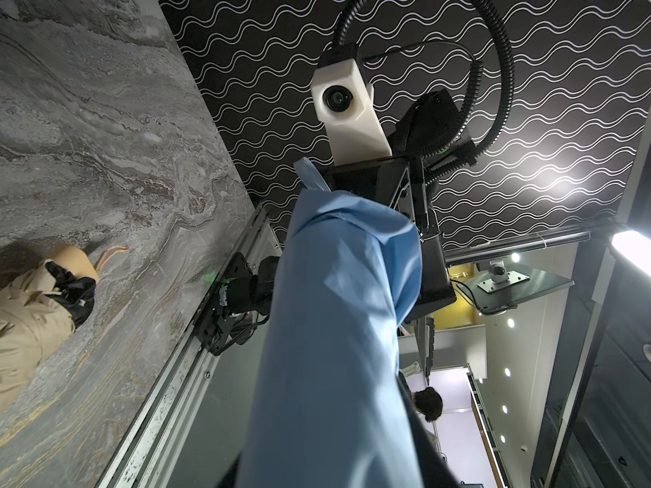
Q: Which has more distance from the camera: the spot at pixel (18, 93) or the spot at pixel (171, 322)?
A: spot at pixel (171, 322)
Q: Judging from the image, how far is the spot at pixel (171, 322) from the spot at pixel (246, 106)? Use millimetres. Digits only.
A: 469
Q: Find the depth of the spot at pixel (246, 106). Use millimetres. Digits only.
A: 642
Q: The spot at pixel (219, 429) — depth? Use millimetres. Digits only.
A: 468
